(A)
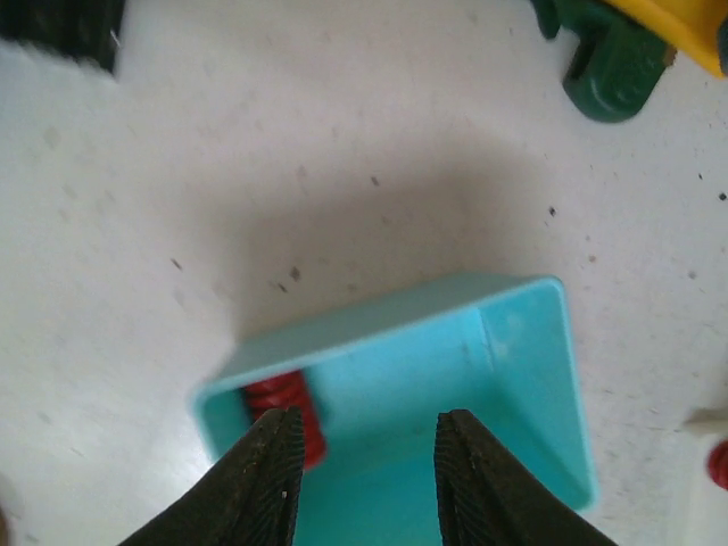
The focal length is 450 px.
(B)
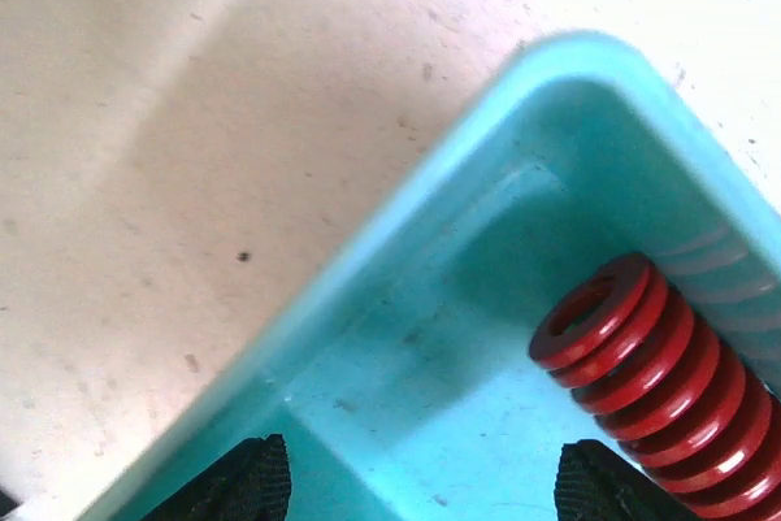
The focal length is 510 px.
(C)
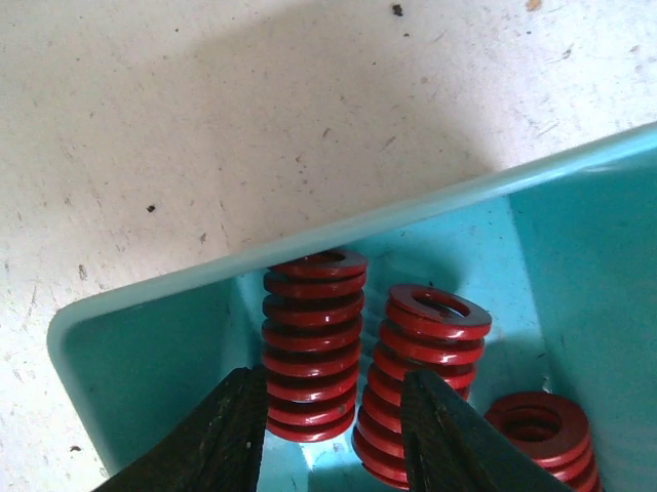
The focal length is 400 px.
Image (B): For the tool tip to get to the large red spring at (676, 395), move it 4.3 cm right, 1.8 cm up and 0.1 cm back.
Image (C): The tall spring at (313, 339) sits 1.5 cm from the gripper's fingertips.
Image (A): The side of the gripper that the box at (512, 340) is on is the right.
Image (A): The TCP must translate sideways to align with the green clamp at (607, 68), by 11.1 cm right.
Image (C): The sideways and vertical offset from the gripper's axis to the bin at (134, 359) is 4.0 cm left and 1.8 cm up.
